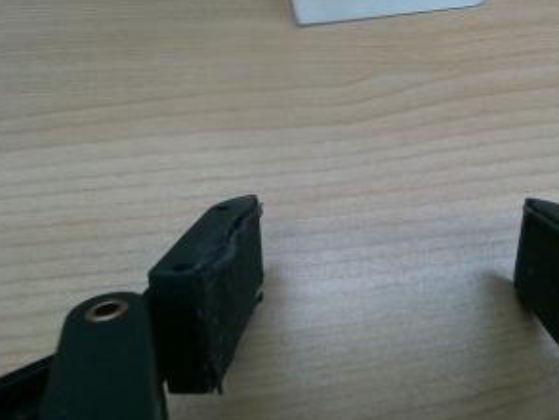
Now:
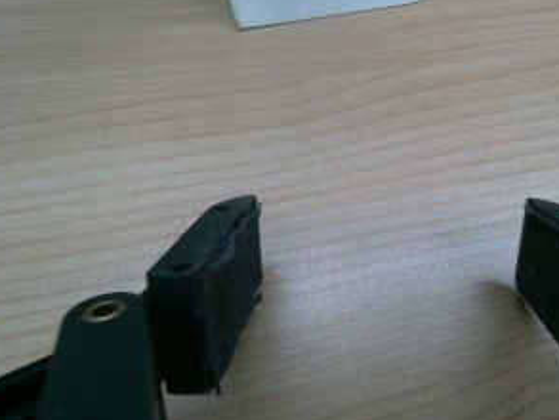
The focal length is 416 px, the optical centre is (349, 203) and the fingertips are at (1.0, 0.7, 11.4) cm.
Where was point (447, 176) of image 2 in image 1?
[502, 184]
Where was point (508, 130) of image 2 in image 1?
out of view
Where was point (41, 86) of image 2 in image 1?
[109, 73]
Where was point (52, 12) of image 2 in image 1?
[123, 2]
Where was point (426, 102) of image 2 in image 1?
[483, 107]
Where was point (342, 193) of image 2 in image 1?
[394, 194]
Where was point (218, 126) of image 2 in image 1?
[274, 120]
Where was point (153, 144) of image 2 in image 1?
[211, 134]
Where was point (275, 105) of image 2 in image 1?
[331, 103]
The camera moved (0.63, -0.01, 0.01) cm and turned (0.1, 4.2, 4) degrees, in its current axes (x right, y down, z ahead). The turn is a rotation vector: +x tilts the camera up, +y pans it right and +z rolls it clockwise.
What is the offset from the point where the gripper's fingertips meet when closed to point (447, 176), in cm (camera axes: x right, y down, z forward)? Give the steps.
Match in image 1: (502, 184)
Lens distortion: small
Corrected for the turn = (502, 184) rotated by (-0.1, -4.2, -4) degrees = (467, 176)
Disparity in x = 467 - 447 = 20 px
Pixels from centre = 467 - 349 = 118 px
Depth = (focal length * move right - pixels from centre * move ahead) / disparity = (416 * 0.63 - 118 * 0.01) / 20 = (262.08 - 1.18) / 20 = 260.9 / 20 = 13.0 cm
Right of the camera = (x - centre x) * depth / focal length = (447 - 349) * 13.0 / 416 = 3.1 cm
Down from the camera = (y - centre y) * depth / focal length = (176 - 203) * 13.0 / 416 = -0.8 cm
Offset = (right, down, depth) - fingertips = (3.1, -0.8, 13.0) - (1.0, 0.7, 11.4) = (2.1, -1.5, 1.6) cm
Between the fingers? no
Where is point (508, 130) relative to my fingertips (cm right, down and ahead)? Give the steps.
Match in image 1: out of view, so can't triangulate
Depth ≈ 13.9 cm
Right of the camera = (x - centre x) * depth / focal length = (508 - 349) * 13.9 / 416 = 5.3 cm
Down from the camera = (y - centre y) * depth / focal length = (130 - 203) * 13.9 / 416 = -2.4 cm
Offset = (right, down, depth) - fingertips = (5.3, -2.4, 13.9) - (1.0, 0.7, 11.4) = (4.3, -3.1, 2.5) cm
Between the fingers? no
